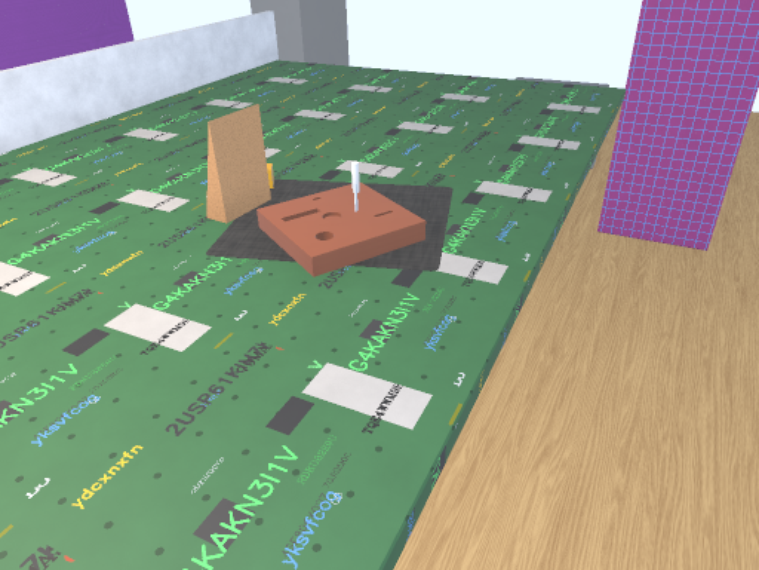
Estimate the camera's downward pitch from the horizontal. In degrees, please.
32
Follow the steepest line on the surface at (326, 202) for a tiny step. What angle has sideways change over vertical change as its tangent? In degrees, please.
89
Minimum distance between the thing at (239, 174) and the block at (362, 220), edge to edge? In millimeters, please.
53
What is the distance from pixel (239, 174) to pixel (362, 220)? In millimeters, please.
216
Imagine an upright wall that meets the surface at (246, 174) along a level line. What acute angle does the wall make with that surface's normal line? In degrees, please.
90
